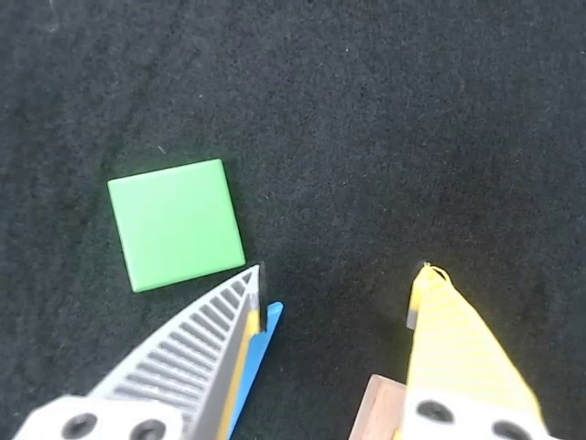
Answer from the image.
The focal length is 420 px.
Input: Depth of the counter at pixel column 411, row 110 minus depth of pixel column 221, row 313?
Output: The counter at pixel column 411, row 110 sits 4.8cm further back.
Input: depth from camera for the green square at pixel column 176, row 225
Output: It's 12.6cm away.
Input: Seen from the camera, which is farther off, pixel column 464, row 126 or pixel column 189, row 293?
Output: I'd go with pixel column 464, row 126.
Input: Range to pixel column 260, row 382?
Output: Looks like 13.7cm.
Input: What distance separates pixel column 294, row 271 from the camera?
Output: Depth: 14.2cm.
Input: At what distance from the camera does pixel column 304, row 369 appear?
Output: Approximately 14.0cm.
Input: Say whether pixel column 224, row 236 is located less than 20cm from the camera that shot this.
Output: Yes.
